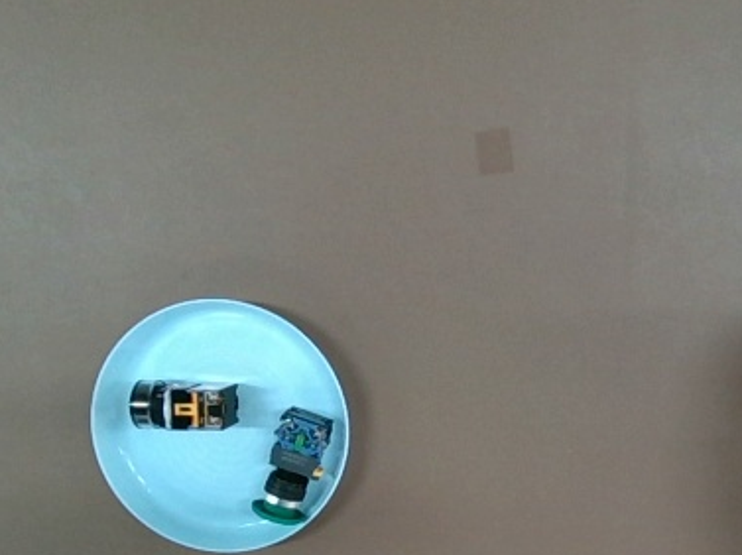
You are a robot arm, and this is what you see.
For the light blue plate, is its width over 0.43 m?
Options: Yes | No

No

Compute the depth of the light blue plate in camera coordinates.
Options: 0.564 m | 0.286 m

0.564 m

